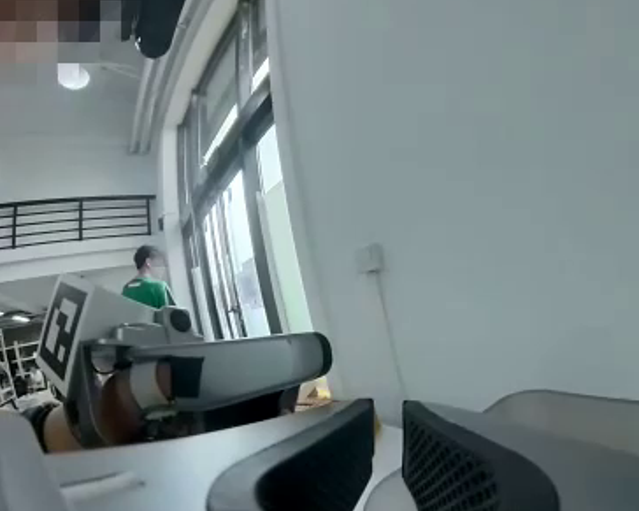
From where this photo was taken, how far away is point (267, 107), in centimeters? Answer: 188.7 centimeters or so.
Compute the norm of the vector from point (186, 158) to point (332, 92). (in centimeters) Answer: About 405.3 centimeters apart.
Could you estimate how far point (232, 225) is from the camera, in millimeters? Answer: Somewhere near 2674 millimeters.
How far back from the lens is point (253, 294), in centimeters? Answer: Looks like 238.9 centimeters.
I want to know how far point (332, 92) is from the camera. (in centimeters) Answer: Maybe 93.1 centimeters.
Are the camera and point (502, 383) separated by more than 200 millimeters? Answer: yes
